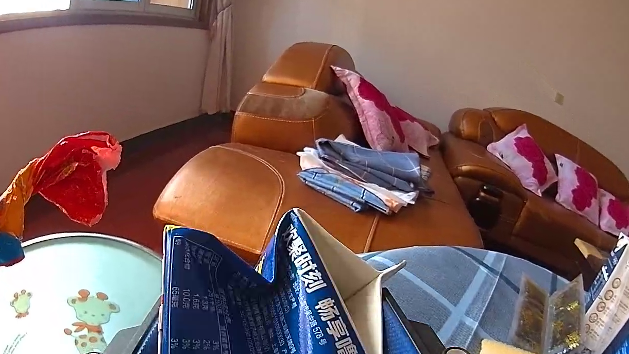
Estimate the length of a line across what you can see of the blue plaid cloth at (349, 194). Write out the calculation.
Physical span ≈ 27.0 cm
Opposite edges: (304, 170), (387, 214)
Span in pixels = √((387 - 304)² + (214 - 170)²) = 94 px
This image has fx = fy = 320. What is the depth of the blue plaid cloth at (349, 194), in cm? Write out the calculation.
Depth = focal length · physical span / span in pixels = 320 · 27.0 / 94 = 91.9 cm
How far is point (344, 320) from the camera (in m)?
0.091
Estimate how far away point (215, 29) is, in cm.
215.2
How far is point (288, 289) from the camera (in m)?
0.101
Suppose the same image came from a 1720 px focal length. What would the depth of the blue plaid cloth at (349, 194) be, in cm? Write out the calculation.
Depth = focal length · physical span / span in pixels = 1720 · 27.0 / 94 = 494.0 cm
